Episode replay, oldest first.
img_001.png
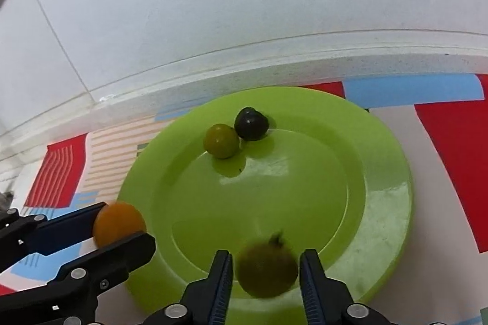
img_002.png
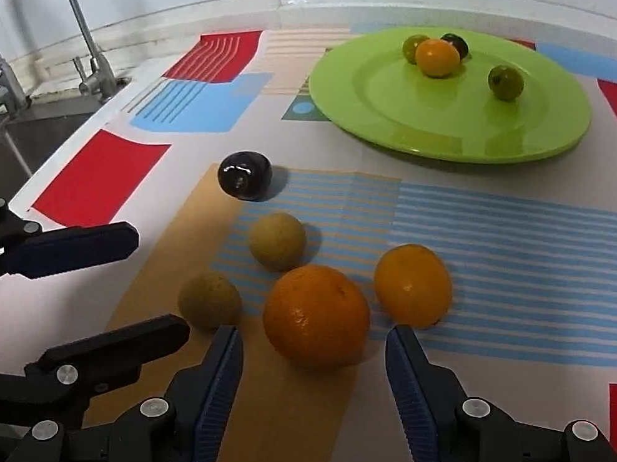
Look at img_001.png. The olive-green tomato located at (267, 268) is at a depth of 110 mm.
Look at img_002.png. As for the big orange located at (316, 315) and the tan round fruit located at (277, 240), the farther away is the tan round fruit.
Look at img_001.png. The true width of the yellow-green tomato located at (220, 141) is 28 mm.
